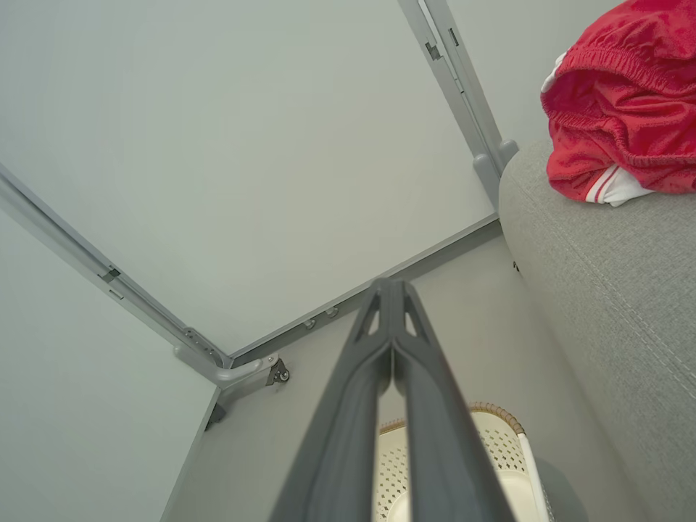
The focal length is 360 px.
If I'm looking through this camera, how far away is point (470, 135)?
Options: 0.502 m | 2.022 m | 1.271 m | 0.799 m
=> 0.799 m
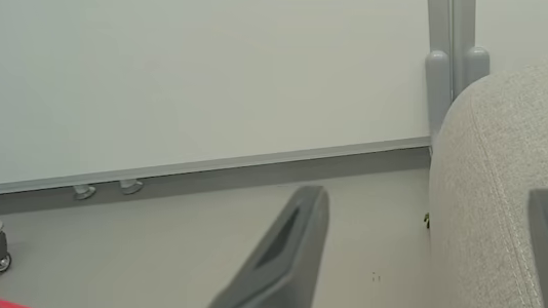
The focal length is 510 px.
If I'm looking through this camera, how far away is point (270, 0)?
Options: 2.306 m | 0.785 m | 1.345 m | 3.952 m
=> 0.785 m
